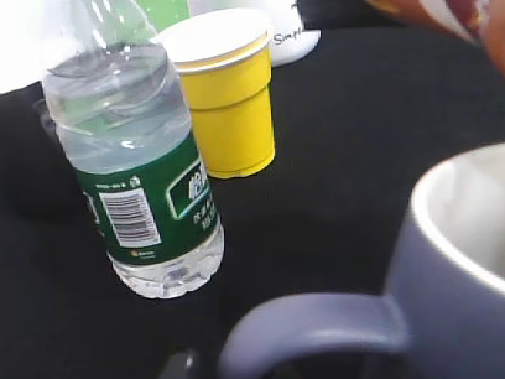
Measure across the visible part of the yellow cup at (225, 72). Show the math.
True size ≈ 10.3 cm
Edges: (211, 13), (251, 174)
Size in the image = √((251 − 211)² + (174 − 13)²) = 166 px
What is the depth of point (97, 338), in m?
0.29
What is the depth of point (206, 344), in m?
0.27
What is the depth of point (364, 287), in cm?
27.4
